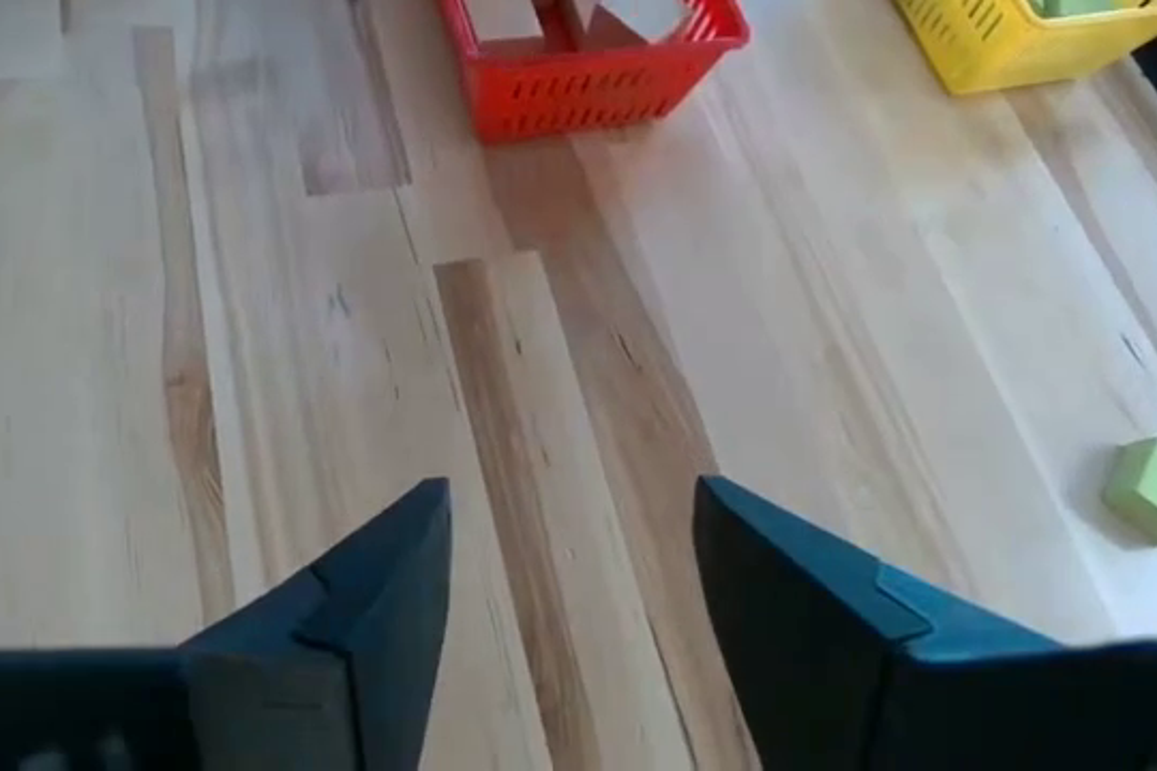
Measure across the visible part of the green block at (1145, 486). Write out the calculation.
Actual size ≈ 3.6 cm
Endpoints: (1145, 442), (1145, 532)
Size in pixels = 532 - 442 = 90 px
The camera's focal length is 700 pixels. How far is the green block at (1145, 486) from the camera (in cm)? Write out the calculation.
Distance from the camera = focal length * actual size / size in pixels = 700 * 3.6 / 90 = 28.0 cm
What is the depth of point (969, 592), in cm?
26.1
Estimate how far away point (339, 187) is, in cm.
28.7
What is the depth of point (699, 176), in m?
0.314
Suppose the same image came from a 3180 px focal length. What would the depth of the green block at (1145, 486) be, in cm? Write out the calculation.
Distance from the camera = focal length * actual size / size in pixels = 3180 * 3.6 / 90 = 127.2 cm
